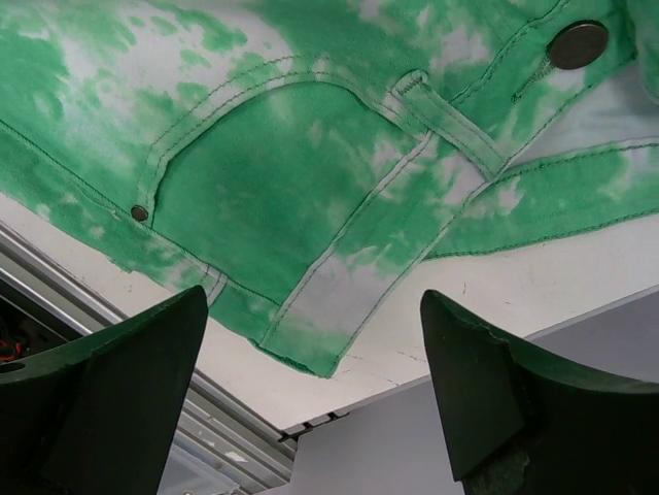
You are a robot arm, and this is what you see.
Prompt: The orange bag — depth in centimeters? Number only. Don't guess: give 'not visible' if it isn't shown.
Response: not visible

Prompt: Point to the dull metal button, then give the depth in centimeters. Don't guess: give 'not visible' if it isn't shown.
Response: x=577, y=43, 13.5 centimeters

